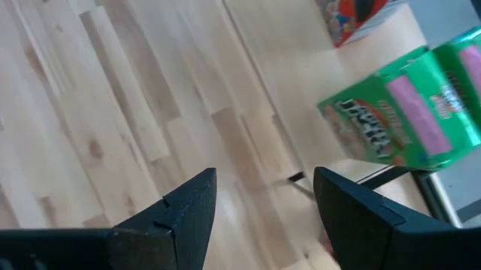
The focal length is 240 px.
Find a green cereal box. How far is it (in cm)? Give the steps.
Pixel: (398, 118)
Endpoints: (372, 74), (427, 169)
Size in the image = √((427 − 372)² + (169 − 74)²) = 110 px
True size ≈ 7.4 cm
Depth = focal length × true size ÷ size in the image = 240 × 7.4 ÷ 110 = 16.1 cm
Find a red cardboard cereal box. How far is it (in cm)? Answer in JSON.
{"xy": [353, 16], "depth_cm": 22.6}
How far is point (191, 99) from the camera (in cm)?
41.3
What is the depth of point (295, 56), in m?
0.27
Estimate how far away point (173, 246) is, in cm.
5.9
